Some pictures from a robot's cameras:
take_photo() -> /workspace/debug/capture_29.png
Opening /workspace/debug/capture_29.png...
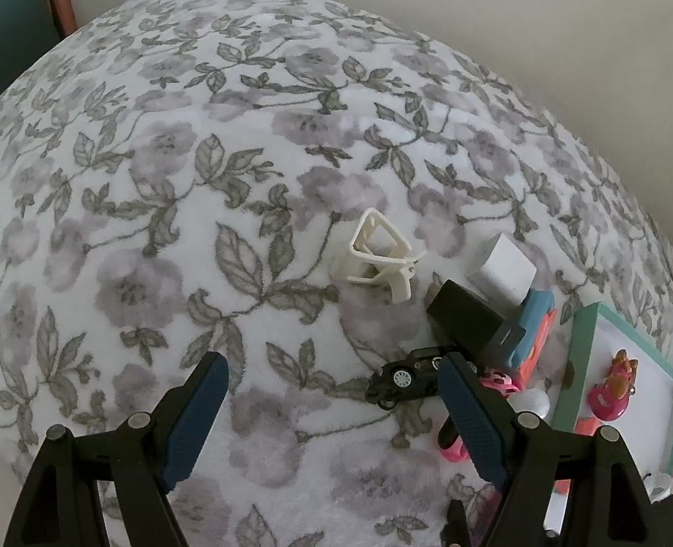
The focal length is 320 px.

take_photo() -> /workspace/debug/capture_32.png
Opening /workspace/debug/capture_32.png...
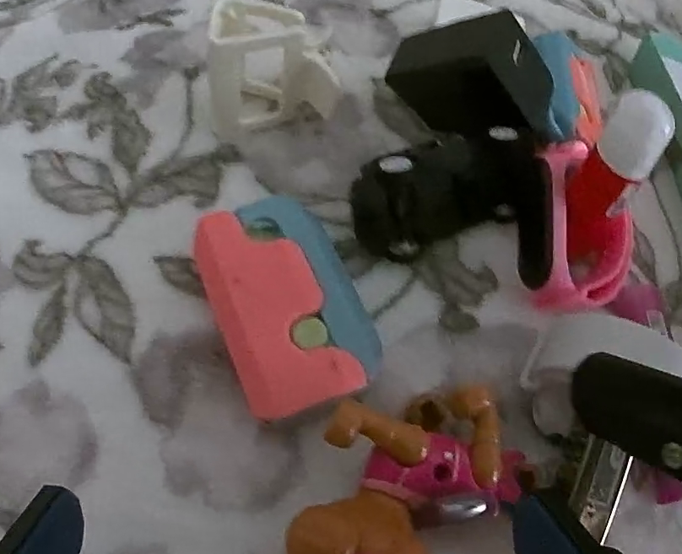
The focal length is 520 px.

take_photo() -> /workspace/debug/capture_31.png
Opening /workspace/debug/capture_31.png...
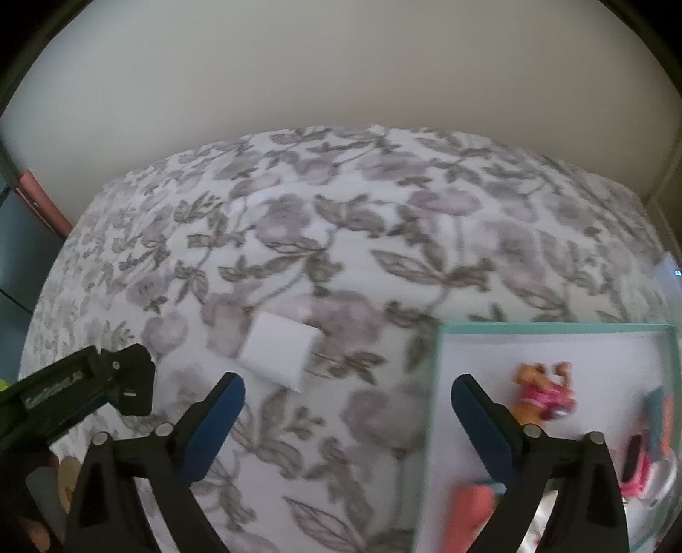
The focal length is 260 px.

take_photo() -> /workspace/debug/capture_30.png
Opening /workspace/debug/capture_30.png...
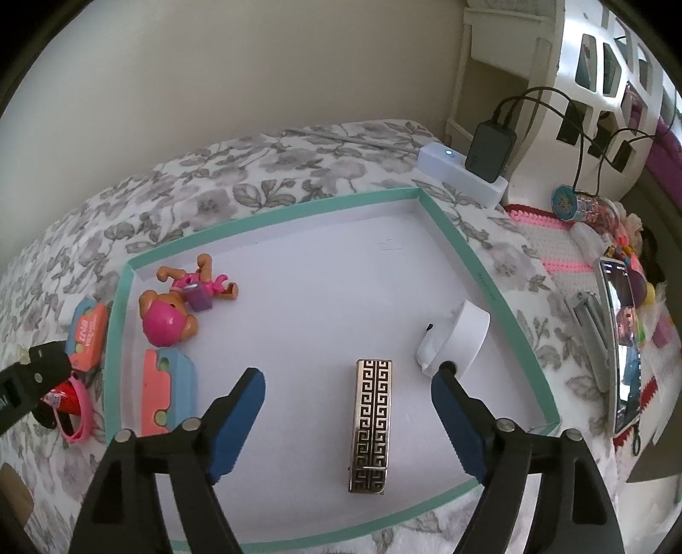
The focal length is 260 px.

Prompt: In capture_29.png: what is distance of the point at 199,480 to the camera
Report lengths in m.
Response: roughly 0.153 meters

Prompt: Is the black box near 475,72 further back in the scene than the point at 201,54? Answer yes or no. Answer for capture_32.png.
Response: no

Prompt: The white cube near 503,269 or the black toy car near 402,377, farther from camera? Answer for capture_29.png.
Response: the white cube

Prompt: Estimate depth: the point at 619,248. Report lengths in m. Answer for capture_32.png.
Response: roughly 0.179 meters

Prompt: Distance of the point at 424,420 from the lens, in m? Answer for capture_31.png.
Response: roughly 0.150 meters

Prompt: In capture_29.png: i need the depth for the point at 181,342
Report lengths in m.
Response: roughly 0.182 meters

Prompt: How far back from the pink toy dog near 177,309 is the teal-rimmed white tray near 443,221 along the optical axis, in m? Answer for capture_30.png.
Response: roughly 0.055 meters

